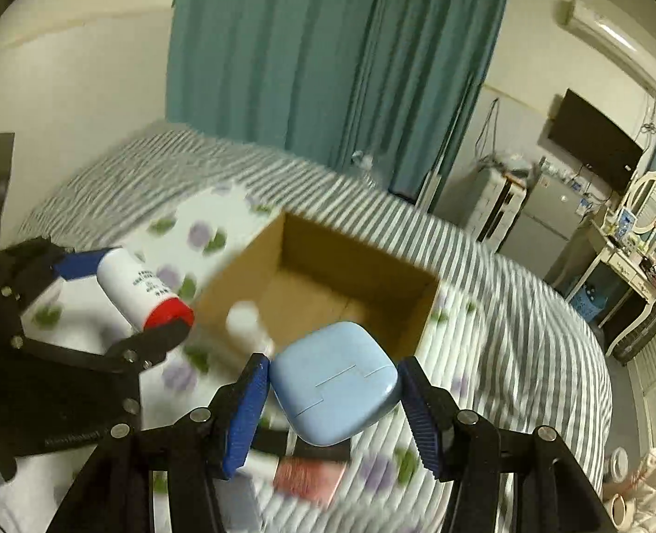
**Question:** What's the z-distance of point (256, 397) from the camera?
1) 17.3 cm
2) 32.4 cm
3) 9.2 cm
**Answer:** 3

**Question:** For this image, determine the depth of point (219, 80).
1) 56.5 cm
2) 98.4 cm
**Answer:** 2

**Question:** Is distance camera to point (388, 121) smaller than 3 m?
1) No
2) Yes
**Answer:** 2

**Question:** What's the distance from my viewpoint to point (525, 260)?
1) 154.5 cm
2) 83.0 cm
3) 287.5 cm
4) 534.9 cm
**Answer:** 1

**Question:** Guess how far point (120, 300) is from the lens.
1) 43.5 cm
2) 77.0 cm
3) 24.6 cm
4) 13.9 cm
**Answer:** 4

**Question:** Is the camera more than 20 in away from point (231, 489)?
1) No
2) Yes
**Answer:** 1

